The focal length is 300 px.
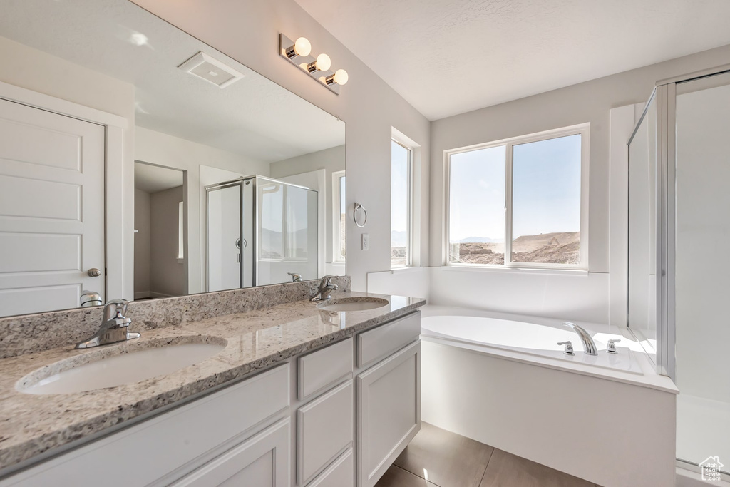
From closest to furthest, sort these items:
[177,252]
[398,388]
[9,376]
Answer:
[9,376], [177,252], [398,388]

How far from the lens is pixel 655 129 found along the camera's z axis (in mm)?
1593

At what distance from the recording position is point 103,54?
953 millimetres

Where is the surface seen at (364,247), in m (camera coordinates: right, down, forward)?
(0.00, 0.03, 2.15)

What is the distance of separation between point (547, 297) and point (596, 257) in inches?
18.8

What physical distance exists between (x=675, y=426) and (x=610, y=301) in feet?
3.78

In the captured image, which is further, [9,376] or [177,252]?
[177,252]

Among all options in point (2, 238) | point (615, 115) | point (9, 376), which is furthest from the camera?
point (615, 115)

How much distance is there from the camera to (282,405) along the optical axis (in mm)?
838

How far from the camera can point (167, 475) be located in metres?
0.60

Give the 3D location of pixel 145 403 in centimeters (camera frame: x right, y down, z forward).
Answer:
(-40, 29, 54)

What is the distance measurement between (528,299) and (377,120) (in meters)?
1.96

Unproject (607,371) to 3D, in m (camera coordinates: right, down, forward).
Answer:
(1.21, 0.64, 1.51)

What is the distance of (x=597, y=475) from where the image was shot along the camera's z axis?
150 cm

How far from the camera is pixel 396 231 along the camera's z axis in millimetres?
2812

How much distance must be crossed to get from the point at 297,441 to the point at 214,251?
780 mm

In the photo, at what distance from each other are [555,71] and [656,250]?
4.94 ft

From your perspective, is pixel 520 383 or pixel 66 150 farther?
pixel 520 383

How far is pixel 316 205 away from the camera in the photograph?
71.1 inches

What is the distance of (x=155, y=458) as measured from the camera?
57 centimetres

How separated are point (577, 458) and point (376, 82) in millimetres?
2637

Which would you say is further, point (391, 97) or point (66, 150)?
point (391, 97)

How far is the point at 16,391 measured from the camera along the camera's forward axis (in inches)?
22.6
